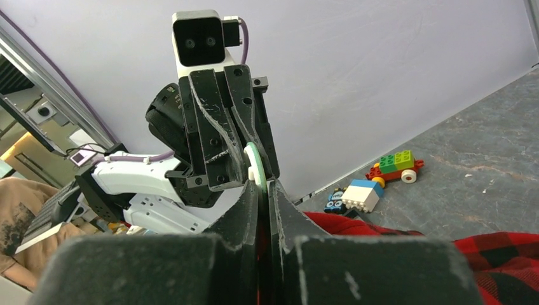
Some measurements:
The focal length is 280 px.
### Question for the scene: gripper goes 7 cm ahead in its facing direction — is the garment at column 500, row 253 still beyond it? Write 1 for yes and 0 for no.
0

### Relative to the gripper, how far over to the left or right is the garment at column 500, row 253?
0.289 m right.

